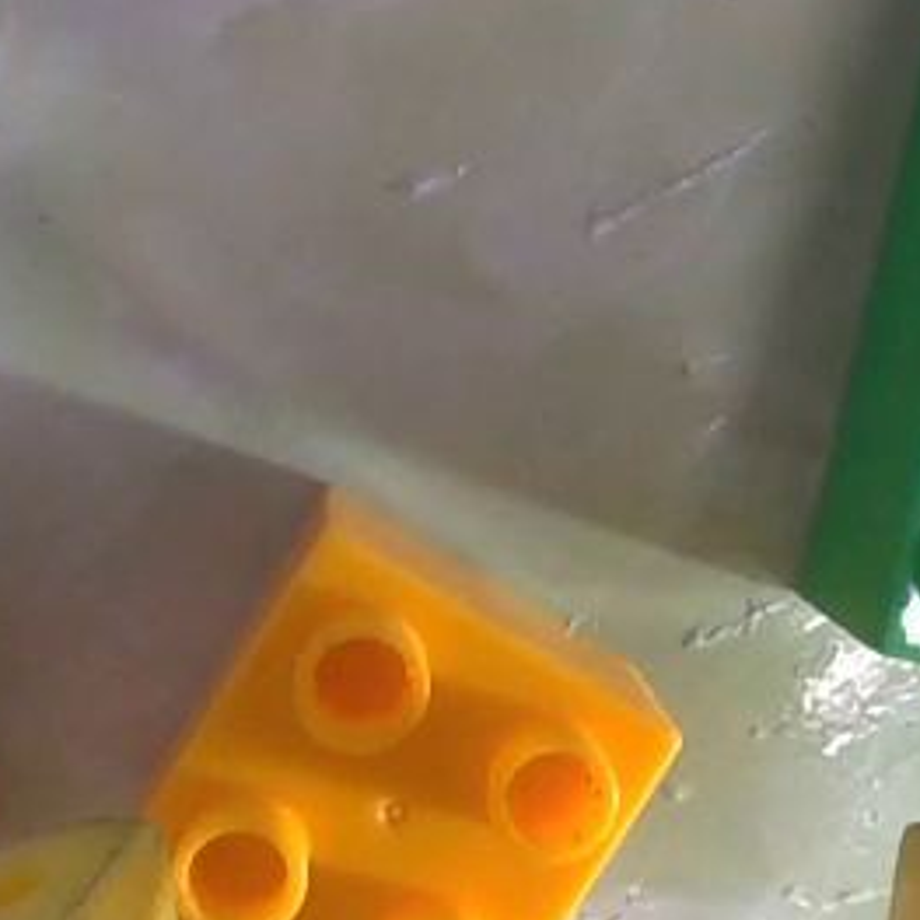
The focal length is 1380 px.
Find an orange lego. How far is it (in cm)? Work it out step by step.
Location: (400, 792)
Edges: (220, 687), (578, 901)
Span in the image = sqrt((578 - 220)**2 + (901 - 687)**2) = 417 px
Actual span ~ 3.1 cm
Depth = focal length * actual span / span in the image = 1380 * 3.1 / 417 = 10.3 cm
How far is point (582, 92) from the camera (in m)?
0.117
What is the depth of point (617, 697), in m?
0.104
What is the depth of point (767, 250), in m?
0.120
